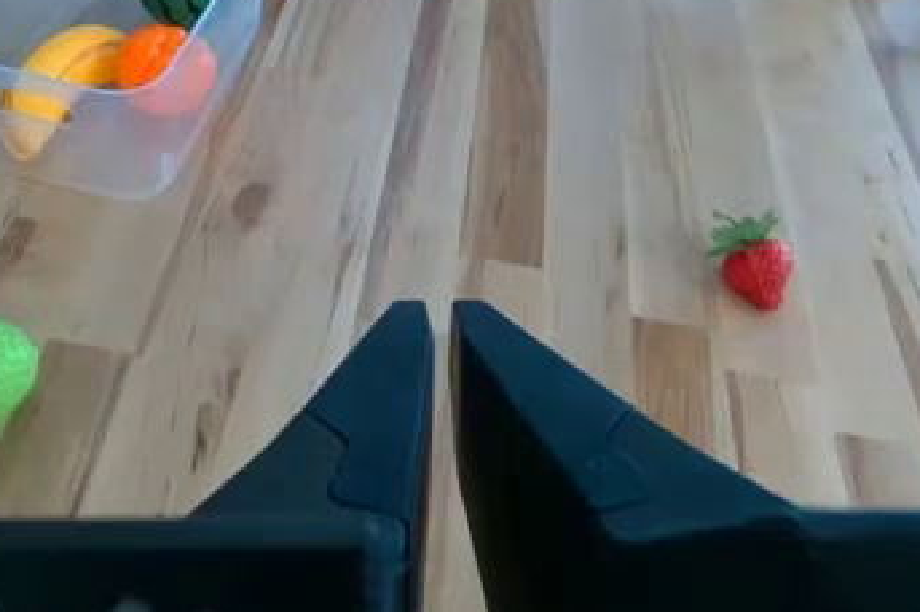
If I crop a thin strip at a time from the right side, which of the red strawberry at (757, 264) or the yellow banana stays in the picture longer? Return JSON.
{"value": "the yellow banana"}

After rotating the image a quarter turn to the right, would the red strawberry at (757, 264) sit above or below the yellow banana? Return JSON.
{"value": "below"}

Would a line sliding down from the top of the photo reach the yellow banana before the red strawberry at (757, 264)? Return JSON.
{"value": "yes"}

